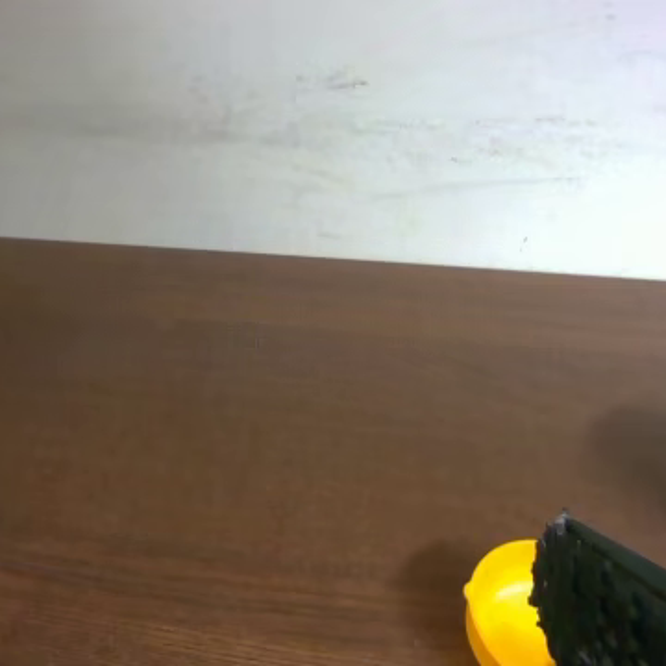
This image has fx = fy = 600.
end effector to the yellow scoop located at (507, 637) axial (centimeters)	9.9
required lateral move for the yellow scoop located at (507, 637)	right
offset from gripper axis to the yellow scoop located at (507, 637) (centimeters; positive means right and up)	(10.2, -15.3)
